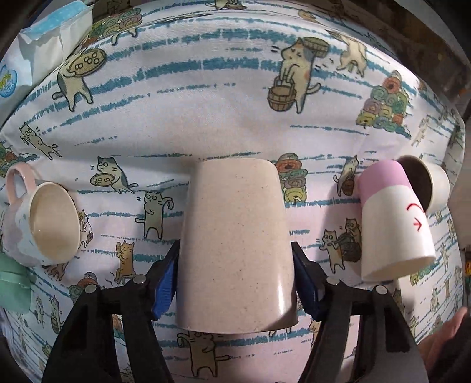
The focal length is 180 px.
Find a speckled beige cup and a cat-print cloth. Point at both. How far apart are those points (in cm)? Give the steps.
Speckled beige cup: pixel (236, 286), depth ≈ 7.6 cm
Cat-print cloth: pixel (167, 85), depth ≈ 8.1 cm
Difference across the image ≈ 10.9 cm
Depth difference = 8.1 - 7.6 = 0.5 cm
Straight-line distance = √(difference across the image² + depth difference²) = √(10.9² + 0.5²) = 10.9 cm
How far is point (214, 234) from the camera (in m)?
0.090
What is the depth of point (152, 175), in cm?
14.4
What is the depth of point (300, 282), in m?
0.085
